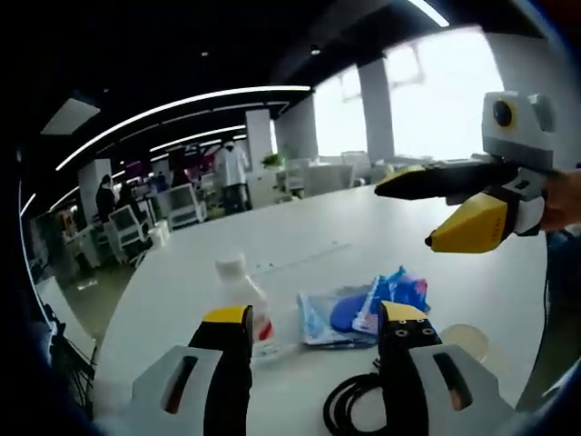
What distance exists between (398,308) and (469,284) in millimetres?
372

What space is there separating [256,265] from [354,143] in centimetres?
340.5

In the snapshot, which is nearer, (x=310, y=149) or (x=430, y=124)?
(x=430, y=124)

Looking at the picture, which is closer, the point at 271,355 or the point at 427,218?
the point at 271,355

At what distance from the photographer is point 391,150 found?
254.5 centimetres

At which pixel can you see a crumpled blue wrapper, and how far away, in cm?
(405, 289), 29.8 cm

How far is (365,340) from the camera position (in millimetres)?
246

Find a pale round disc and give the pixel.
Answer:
(465,341)

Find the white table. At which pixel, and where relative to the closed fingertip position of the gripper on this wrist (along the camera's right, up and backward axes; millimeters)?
(300, 241), offset (-27, -1, -479)

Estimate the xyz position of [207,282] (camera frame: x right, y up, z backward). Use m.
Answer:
(-0.263, -0.148, -0.432)

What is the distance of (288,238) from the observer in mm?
634

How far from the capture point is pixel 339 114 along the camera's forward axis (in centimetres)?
336.4

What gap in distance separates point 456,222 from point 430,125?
8.619 feet

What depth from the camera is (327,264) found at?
467 mm

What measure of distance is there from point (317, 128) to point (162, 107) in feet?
11.587

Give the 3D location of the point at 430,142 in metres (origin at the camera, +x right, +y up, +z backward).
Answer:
(1.549, 1.054, -1.944)

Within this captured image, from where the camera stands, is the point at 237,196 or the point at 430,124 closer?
the point at 430,124

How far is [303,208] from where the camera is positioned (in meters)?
0.925

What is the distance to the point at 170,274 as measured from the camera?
465 millimetres

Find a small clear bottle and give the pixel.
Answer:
[238, 289]

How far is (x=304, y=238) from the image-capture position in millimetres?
621

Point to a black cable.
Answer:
(349, 411)
